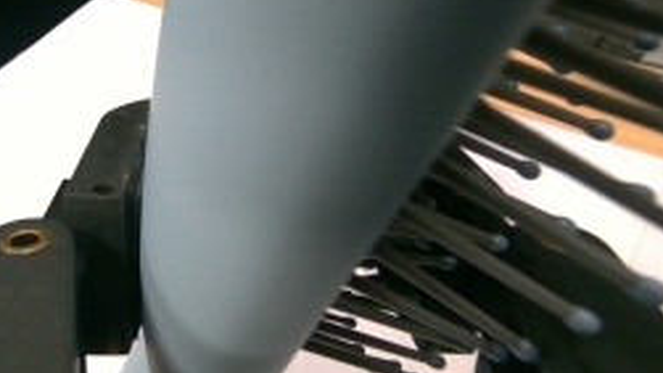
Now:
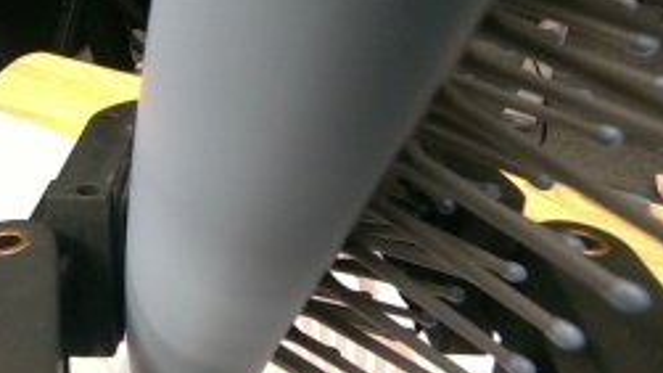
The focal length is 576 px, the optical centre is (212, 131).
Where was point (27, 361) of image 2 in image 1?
on the gripper
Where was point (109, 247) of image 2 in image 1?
on the gripper
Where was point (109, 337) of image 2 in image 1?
on the gripper
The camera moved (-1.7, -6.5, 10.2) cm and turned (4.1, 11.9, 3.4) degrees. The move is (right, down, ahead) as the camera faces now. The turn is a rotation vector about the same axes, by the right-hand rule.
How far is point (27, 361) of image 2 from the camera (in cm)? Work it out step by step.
Same point in image 1: it moves with the camera, so can't triangulate
Estimated depth ≈ 5.5 cm
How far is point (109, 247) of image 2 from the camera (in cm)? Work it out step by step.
Same point in image 1: it moves with the camera, so can't triangulate
Estimated depth ≈ 7.8 cm
